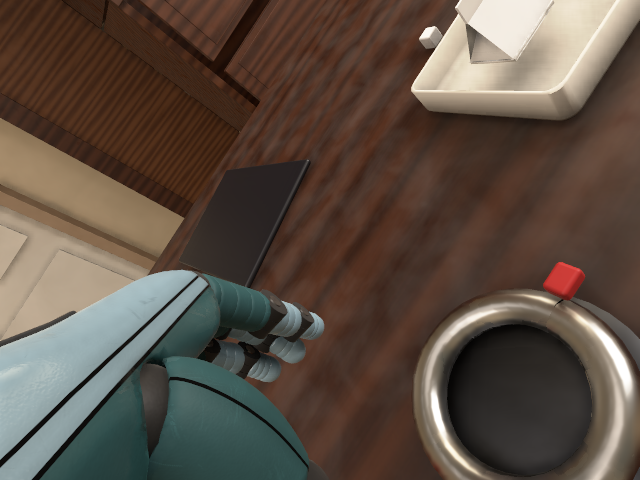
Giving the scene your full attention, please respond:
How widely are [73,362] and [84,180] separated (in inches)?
98.69

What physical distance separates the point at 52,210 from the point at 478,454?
244.5 cm

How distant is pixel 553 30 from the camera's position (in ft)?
0.999

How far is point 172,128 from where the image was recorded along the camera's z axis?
7.399ft

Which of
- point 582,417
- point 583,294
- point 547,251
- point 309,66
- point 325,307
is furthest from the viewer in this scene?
point 309,66

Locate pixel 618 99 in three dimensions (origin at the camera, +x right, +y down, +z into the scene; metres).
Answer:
(0.180, -0.085, 0.245)

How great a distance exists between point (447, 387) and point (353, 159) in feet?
0.871

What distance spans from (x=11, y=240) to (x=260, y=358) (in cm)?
240.1

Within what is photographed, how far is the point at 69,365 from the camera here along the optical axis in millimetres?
63

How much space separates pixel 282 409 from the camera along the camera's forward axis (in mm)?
329

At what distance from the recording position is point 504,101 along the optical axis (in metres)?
0.281

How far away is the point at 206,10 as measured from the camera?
1355 millimetres

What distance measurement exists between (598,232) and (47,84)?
236.7cm

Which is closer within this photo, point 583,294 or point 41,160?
point 583,294

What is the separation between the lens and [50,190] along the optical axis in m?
2.156

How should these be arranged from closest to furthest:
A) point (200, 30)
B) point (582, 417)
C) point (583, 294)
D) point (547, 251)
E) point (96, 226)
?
point (582, 417)
point (583, 294)
point (547, 251)
point (200, 30)
point (96, 226)

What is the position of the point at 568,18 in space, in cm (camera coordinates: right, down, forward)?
(18.3, -16.3, 30.0)

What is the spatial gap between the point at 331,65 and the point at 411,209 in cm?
34.3

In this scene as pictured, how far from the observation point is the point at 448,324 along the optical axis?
213mm

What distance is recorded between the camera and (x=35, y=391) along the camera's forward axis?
0.189 feet

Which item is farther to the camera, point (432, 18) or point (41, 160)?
point (41, 160)

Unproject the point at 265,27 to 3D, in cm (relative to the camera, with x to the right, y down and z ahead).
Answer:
(-19.5, -76.1, 145.8)

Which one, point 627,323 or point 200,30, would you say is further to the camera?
point 200,30
